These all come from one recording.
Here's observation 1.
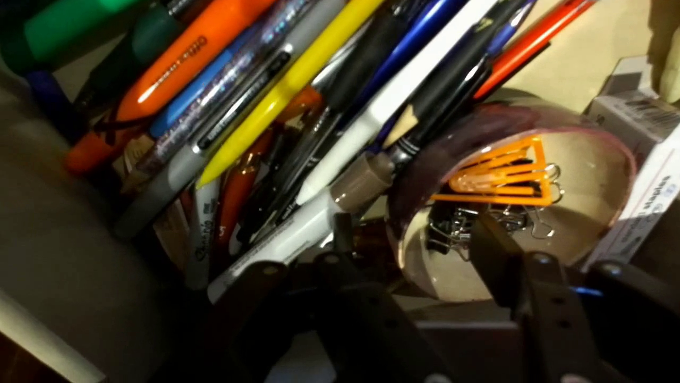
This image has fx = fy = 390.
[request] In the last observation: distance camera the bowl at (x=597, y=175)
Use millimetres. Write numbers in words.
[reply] One hundred seventy-seven millimetres
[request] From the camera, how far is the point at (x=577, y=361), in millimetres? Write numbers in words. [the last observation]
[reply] Seventy-three millimetres
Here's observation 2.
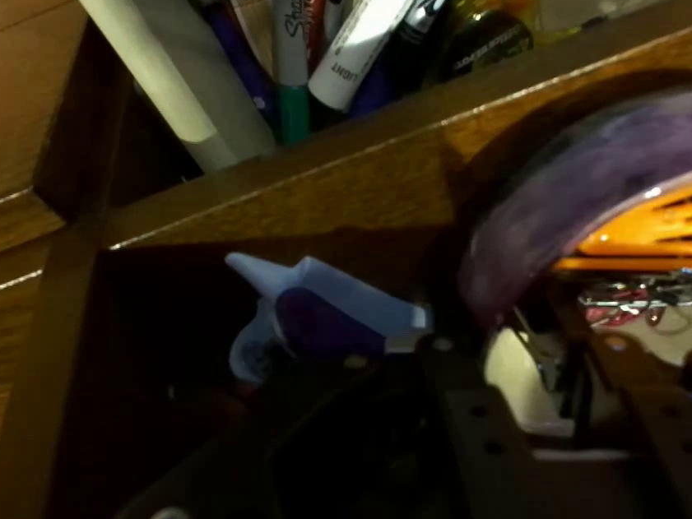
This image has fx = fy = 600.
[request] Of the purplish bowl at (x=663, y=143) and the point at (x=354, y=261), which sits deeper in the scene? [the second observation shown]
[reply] The point at (x=354, y=261)
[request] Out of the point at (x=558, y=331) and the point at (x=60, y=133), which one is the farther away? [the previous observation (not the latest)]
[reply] The point at (x=60, y=133)
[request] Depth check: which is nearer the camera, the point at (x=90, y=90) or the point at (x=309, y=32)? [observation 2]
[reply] The point at (x=90, y=90)
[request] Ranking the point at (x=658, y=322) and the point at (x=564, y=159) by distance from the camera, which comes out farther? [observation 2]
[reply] The point at (x=658, y=322)
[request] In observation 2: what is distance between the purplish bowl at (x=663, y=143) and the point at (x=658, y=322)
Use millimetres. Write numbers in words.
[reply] Seventy-six millimetres
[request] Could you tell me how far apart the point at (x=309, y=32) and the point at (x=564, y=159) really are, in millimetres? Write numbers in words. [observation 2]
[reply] One hundred thirty-four millimetres
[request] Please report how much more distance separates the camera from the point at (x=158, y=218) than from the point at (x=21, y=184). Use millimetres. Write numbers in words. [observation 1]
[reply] Fifty-nine millimetres
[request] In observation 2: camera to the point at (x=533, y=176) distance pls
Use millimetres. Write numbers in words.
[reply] One hundred forty-eight millimetres
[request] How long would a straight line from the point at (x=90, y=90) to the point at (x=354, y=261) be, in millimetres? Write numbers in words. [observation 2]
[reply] One hundred seven millimetres
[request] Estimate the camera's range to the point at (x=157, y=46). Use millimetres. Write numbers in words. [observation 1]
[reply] One hundred twenty-eight millimetres
